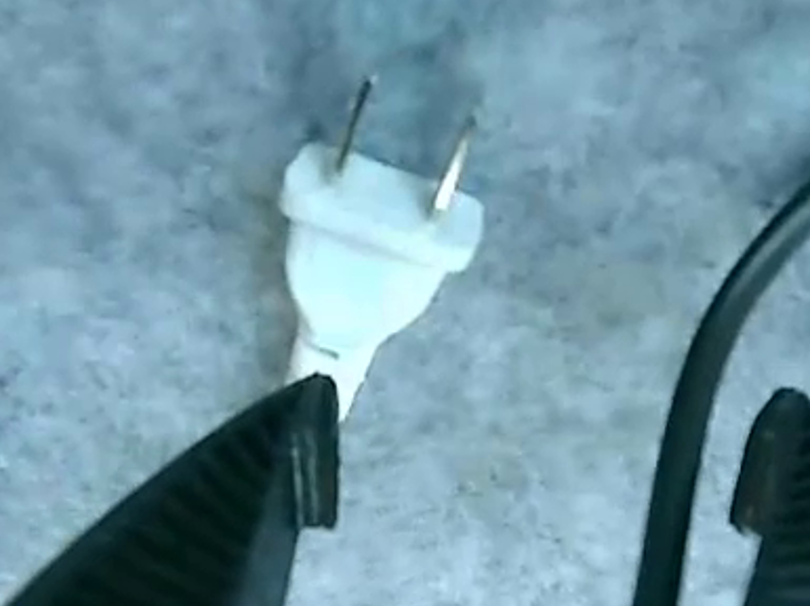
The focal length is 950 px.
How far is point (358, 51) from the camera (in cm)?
11.4
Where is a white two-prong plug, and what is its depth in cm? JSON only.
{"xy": [379, 232], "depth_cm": 12.0}
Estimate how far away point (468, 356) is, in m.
0.134
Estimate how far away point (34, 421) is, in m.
0.148
